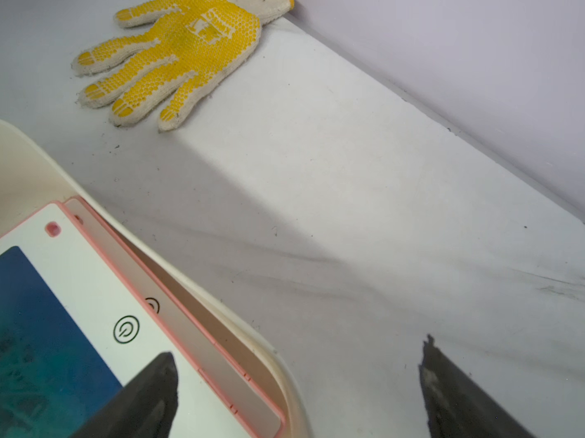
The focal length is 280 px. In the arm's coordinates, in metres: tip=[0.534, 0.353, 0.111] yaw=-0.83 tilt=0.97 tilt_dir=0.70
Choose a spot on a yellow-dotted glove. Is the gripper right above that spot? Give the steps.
Yellow-dotted glove: pixel (178, 48)
Where the gripper would land: (286, 370)
Gap right in the image ≈ -0.115 m
Gap up in the image ≈ 0.261 m
Image right, in the arm's axes = (cos(yaw), sin(yaw)) = (cos(-0.83), sin(-0.83)) = (0.675, -0.738)
Image up, in the arm's axes = (-sin(yaw), cos(yaw)) = (0.738, 0.675)
Move = gap right * image right + gap up * image up = -0.115 * (0.675, -0.738) + 0.261 * (0.738, 0.675) = (0.115, 0.261) m
New position = tip + move = (0.534, 0.353) + (0.115, 0.261) = (0.649, 0.614) m
Length of the move = sqrt(0.115^2 + 0.261^2) = 0.285 m
Lined up (within 0.02 m)? 0.285 >= 0.02, so no
